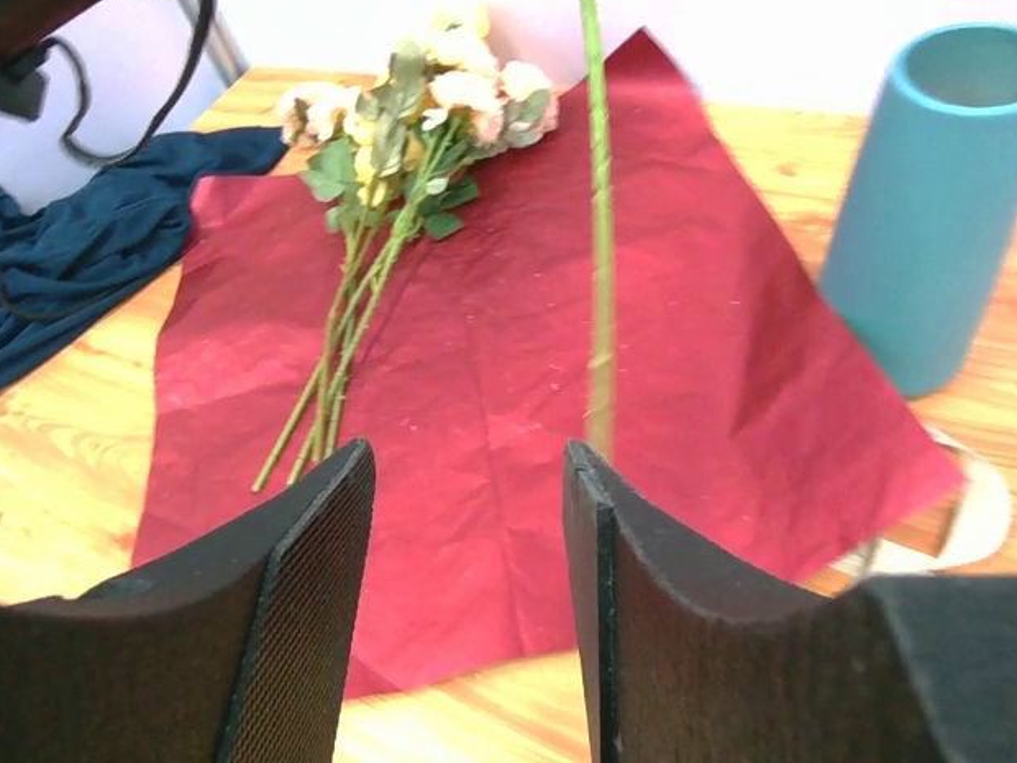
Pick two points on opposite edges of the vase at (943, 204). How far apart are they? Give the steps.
Real size ≈ 8.2 cm
Edge pixels: (853, 171), (1015, 230)
Size in the image = √((1015 − 853)² + (230 − 171)²) = 172 px
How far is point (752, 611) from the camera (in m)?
0.064
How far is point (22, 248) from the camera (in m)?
0.695
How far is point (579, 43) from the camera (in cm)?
70.0
